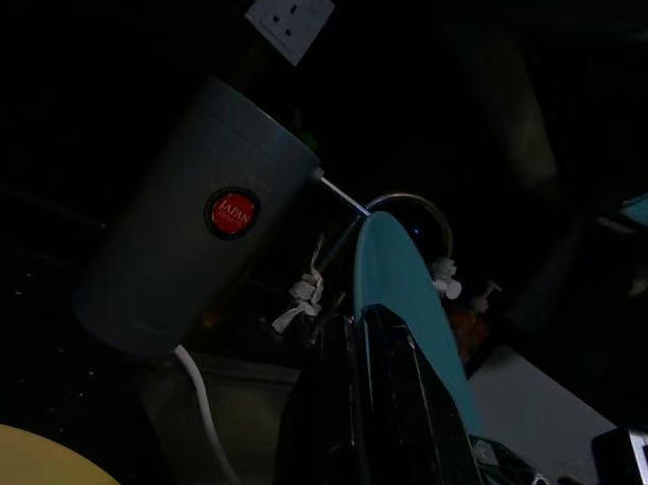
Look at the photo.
Work out how far point [234, 130] is from the camera's viewpoint. 35 centimeters
Checking: how far is the plate near [408, 291] from my camera right now? 22 centimeters
Which of point [92, 380] or point [359, 359] is the shorter distance from the camera? point [359, 359]
How much distance separates the camera from point [213, 193]? 35 centimeters
depth of point [279, 36] 45 centimeters
For this image, determine the depth of point [477, 312]. 82 centimeters
Depth reading at point [167, 238]? 35 centimeters
